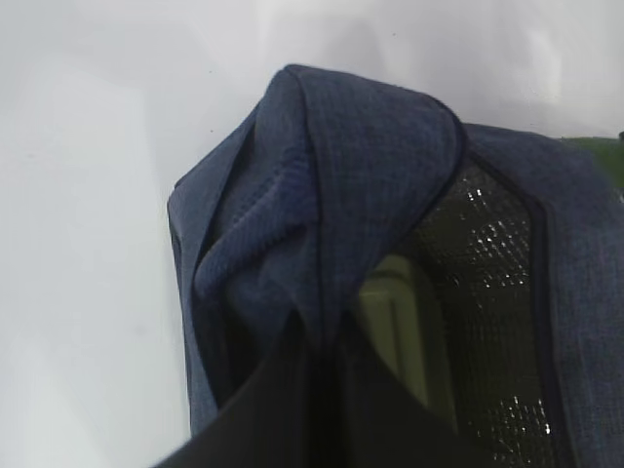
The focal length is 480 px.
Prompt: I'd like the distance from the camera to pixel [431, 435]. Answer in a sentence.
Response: Looking through the camera, pixel [431, 435] is about 6.9 cm away.

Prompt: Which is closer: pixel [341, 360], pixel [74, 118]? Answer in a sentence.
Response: Between pixel [341, 360] and pixel [74, 118], the one closer to the camera is pixel [341, 360].

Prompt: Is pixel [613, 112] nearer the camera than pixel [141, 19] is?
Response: No.

